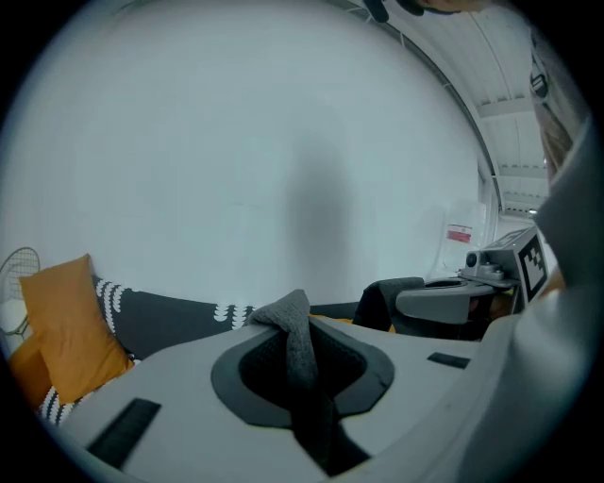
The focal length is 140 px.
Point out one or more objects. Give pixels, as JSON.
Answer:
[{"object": "red-and-white label", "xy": [460, 234]}]

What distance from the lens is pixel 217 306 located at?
1.500ft

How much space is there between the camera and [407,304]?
116mm

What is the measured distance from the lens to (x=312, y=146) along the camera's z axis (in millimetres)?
451

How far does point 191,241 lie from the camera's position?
40.5cm

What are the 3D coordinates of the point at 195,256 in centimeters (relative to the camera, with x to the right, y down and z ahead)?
(-36.1, 4.7, 41.8)

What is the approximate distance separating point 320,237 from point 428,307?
43.8 centimetres

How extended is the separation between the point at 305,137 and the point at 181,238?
549 mm

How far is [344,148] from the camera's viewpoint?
0.483 m

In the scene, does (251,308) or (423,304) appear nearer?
(423,304)

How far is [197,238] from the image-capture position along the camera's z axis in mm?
410

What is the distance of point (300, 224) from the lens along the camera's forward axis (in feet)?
1.629

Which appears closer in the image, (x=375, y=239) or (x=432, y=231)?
(x=375, y=239)

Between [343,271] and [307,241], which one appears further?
[343,271]

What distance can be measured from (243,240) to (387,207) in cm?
62.7

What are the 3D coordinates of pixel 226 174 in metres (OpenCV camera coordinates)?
(-0.238, -0.217, 0.397)

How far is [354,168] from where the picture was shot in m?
0.510

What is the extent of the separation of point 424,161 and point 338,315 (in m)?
0.974
